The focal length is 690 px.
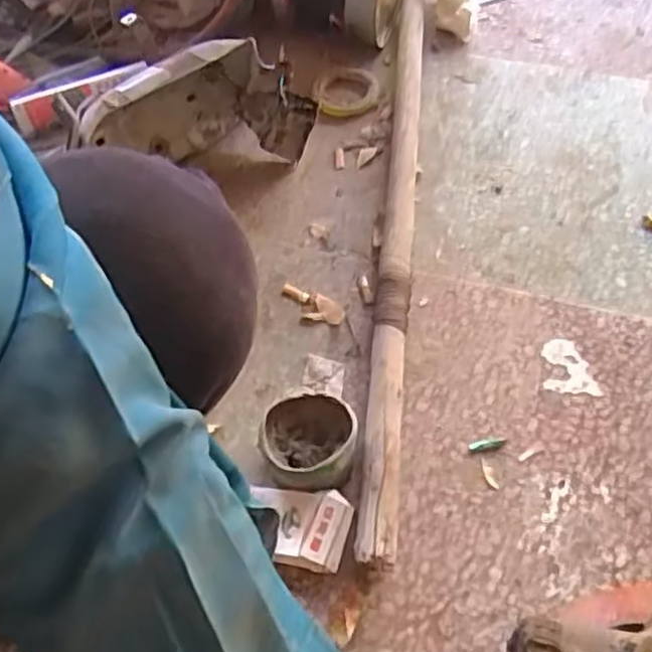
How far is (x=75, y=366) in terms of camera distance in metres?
0.23

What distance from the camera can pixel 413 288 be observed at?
2.507 ft

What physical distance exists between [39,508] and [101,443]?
2.8 cm

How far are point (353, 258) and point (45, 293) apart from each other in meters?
0.60

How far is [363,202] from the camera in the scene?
2.756ft

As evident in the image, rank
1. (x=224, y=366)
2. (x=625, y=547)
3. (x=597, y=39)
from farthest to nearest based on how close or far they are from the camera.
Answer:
1. (x=597, y=39)
2. (x=625, y=547)
3. (x=224, y=366)

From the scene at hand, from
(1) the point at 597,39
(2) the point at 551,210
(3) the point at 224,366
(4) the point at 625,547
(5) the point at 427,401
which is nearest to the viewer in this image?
(3) the point at 224,366

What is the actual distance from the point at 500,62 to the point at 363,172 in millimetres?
306

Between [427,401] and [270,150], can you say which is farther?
[270,150]

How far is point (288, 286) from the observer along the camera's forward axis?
2.573 ft

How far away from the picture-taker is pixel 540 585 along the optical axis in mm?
618

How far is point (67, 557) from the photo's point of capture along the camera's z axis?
25.4 centimetres

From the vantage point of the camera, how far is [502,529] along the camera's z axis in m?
0.64

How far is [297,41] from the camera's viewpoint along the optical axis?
1021 millimetres

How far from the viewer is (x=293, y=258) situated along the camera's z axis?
0.82 m

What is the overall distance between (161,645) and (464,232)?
0.62 metres

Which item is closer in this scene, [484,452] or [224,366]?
[224,366]

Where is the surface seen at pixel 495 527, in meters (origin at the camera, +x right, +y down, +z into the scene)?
(0.154, 0.180, 0.644)

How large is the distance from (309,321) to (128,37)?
58.1cm

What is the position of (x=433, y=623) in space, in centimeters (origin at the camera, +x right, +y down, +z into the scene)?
(9.1, 24.6, 60.6)

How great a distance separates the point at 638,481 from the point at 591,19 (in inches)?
29.26

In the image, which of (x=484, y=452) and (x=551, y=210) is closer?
(x=484, y=452)

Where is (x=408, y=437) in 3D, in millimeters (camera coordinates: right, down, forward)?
(82, 107, 694)
